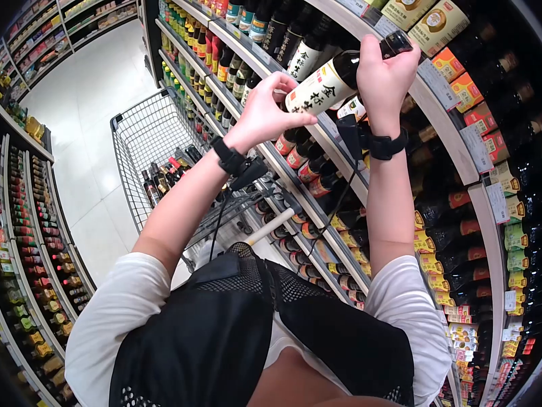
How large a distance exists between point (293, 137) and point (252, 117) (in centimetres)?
44.9

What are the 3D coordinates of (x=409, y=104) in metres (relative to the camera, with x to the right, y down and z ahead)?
(0.284, -0.203, 0.320)

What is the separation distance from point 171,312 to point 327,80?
35.1 centimetres

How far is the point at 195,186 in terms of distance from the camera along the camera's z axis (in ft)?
0.97

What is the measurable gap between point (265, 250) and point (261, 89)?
1458mm

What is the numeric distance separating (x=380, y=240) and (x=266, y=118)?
27.5 centimetres

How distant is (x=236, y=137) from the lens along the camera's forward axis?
297mm

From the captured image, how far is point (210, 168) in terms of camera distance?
0.30m

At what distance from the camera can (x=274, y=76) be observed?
0.29 m

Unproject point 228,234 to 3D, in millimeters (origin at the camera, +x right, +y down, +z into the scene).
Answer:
(-333, 243, 1581)

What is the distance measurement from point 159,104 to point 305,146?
79.4 centimetres

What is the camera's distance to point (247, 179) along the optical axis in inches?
13.71

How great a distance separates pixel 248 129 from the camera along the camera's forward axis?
0.29m

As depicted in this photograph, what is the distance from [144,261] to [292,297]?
212mm

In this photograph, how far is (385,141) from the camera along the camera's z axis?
0.754 ft

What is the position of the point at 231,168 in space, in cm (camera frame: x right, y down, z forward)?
(-6.1, -5.4, 31.2)

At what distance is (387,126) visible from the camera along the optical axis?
214mm

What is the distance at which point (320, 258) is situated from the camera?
42.88 inches
